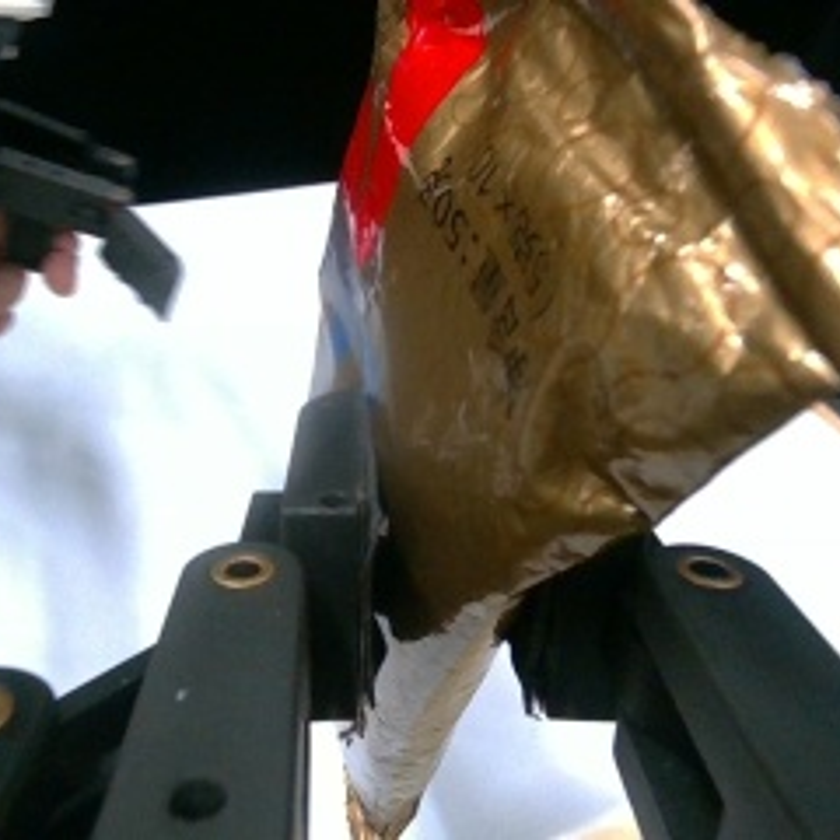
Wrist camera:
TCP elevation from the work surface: 23 cm
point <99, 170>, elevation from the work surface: 17 cm
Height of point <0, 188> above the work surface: 17 cm
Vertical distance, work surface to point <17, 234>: 15 cm
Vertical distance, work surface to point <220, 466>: 0 cm
